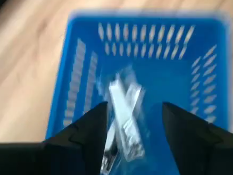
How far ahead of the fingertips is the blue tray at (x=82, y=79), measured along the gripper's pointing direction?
roughly 3.9 cm

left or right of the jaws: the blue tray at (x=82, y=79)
left

